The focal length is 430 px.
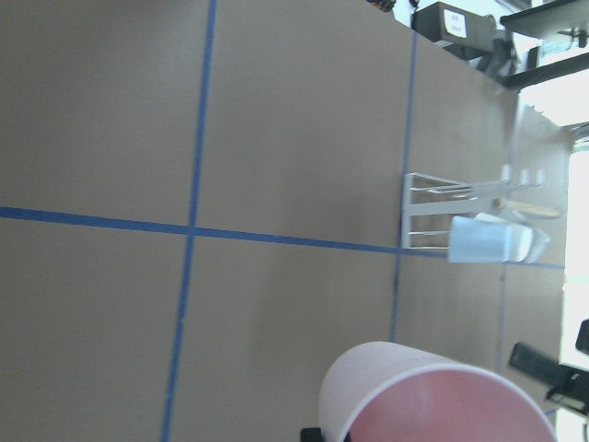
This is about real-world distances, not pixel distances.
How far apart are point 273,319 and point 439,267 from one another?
402 millimetres

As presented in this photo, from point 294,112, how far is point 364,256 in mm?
255

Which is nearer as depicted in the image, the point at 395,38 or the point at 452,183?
the point at 395,38

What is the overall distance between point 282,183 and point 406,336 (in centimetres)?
37.3

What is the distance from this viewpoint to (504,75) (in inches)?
45.01

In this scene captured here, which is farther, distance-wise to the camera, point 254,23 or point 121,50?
point 254,23

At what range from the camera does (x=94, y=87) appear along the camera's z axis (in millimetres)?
438

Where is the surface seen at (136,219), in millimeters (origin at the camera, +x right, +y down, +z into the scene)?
(-171, -4, 462)

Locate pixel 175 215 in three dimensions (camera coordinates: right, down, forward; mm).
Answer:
(-137, -9, 490)

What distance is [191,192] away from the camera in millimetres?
503

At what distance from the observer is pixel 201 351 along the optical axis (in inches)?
19.87

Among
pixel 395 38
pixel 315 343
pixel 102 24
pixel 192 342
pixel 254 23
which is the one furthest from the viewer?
pixel 395 38

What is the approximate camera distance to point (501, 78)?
1131 millimetres

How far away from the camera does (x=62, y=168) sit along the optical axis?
41.8cm

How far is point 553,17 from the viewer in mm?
892

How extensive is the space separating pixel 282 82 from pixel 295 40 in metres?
0.069

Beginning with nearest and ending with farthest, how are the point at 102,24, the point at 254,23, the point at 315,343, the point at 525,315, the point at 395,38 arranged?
the point at 102,24
the point at 254,23
the point at 315,343
the point at 395,38
the point at 525,315

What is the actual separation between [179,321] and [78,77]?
27.9cm

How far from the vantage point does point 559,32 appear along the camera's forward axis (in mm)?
1000

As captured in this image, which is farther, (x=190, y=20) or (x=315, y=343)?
(x=315, y=343)

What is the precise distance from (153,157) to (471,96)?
2.347 ft

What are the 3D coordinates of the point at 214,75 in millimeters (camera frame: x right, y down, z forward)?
(-98, -182, 526)

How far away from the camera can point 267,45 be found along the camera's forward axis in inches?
22.69
